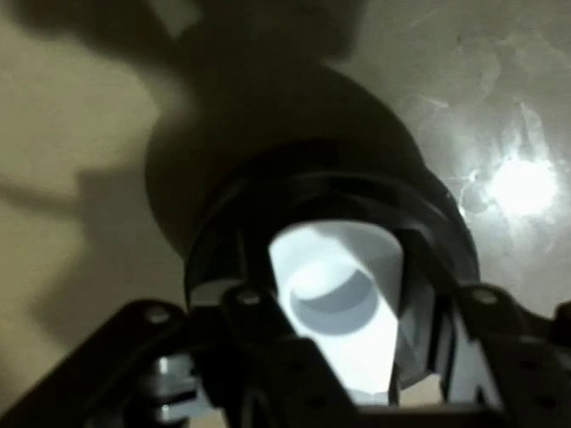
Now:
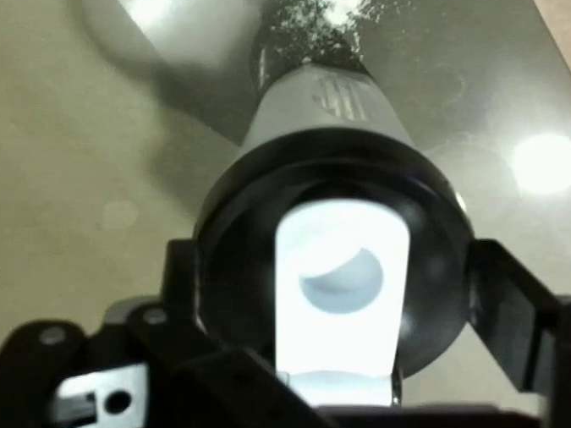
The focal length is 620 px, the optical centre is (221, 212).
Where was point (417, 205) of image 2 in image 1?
moved
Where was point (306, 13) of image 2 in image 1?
out of view
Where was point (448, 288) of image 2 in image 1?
moved
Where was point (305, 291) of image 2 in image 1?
moved
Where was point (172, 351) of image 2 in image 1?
on the gripper
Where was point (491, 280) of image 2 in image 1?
on the gripper
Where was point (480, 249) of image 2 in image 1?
on the gripper
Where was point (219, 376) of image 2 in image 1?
on the gripper
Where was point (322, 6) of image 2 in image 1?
out of view
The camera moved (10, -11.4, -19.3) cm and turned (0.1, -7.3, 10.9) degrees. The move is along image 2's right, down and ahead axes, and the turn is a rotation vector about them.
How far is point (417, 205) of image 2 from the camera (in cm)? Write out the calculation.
Same point in image 1: it moved, so can't triangulate
Depth ≈ 16.7 cm
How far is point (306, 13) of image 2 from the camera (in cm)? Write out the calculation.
Same point in image 1: out of view, so can't triangulate
Depth ≈ 29.6 cm
